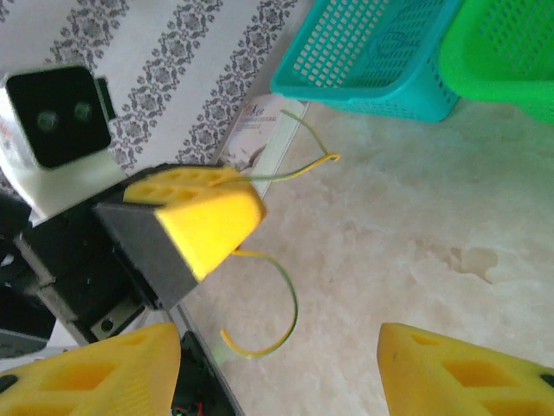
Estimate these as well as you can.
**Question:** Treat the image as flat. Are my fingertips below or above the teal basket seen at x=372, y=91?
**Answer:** Below

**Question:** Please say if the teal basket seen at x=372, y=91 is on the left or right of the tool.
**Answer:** right

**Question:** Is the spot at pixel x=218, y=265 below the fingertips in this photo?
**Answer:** Nope

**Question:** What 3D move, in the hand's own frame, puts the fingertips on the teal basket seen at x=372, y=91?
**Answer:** Right by 3.4 inches, then up by 1.4 inches, then forward by 10.1 inches

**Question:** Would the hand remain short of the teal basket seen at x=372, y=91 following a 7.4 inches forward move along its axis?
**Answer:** Yep

